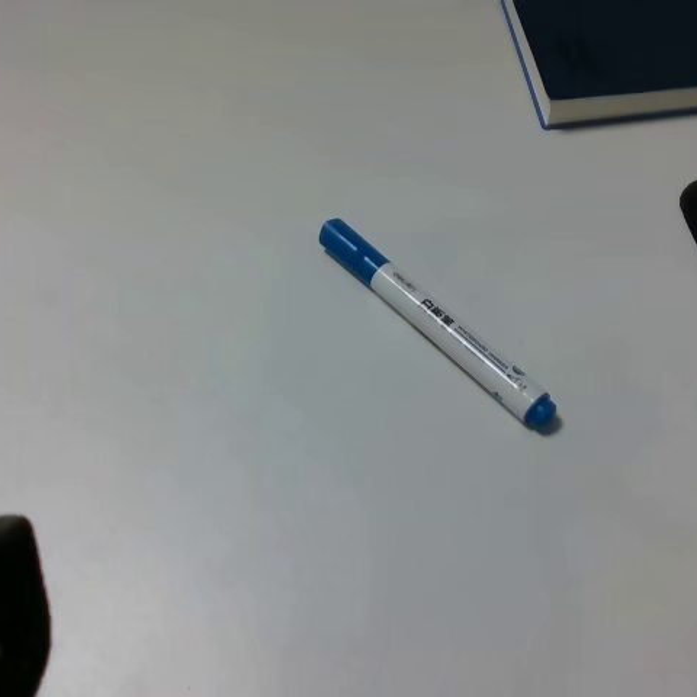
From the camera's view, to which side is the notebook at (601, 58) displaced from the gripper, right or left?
right
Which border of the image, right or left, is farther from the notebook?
left
